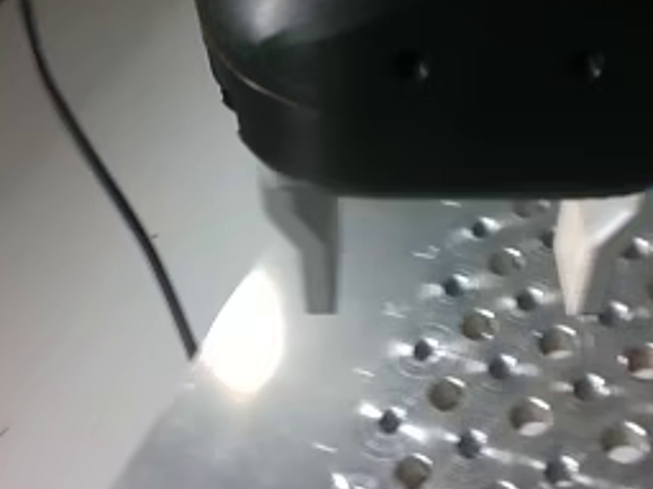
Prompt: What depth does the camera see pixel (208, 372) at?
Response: 20.9 cm

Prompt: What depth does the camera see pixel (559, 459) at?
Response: 15.9 cm

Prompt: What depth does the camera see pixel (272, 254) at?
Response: 23.1 cm

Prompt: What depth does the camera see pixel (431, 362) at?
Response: 18.5 cm

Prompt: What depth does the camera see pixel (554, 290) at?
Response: 18.5 cm

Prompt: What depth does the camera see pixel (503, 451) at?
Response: 16.4 cm

